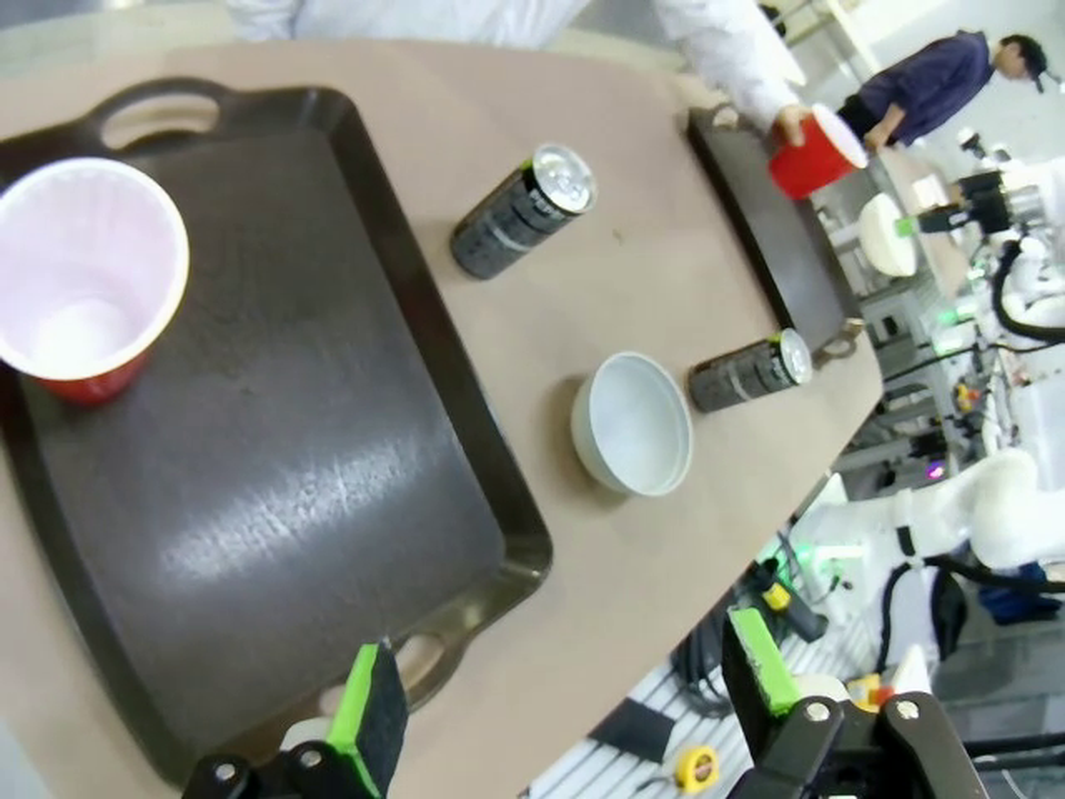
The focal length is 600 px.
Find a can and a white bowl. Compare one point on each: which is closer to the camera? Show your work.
Can: at (549, 190), depth ≈ 35.8 cm
White bowl: at (629, 423), depth ≈ 50.4 cm
Comparison: 35.8 < 50.4
Closer: can
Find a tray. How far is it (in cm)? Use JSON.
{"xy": [302, 491], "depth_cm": 32.8}
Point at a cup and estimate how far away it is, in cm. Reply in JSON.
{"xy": [94, 242], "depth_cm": 23.1}
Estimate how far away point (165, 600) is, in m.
0.264
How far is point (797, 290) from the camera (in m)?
0.808
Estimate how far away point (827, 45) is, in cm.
300.5
